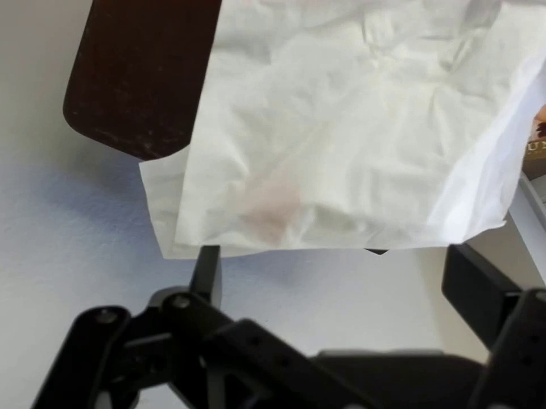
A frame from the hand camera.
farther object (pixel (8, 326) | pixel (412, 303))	Pixel (412, 303).
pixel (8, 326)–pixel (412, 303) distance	918 mm.
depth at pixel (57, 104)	785 mm.
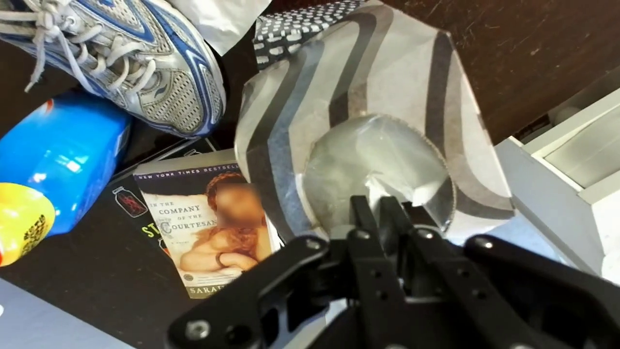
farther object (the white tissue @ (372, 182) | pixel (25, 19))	Pixel (25, 19).
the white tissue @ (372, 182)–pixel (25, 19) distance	270 mm.
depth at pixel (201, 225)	417 mm.
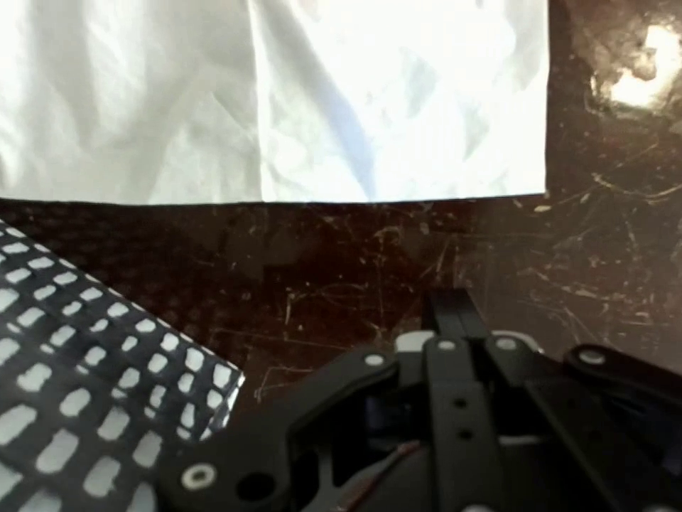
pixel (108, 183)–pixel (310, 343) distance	88 mm.
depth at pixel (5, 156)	172 mm.
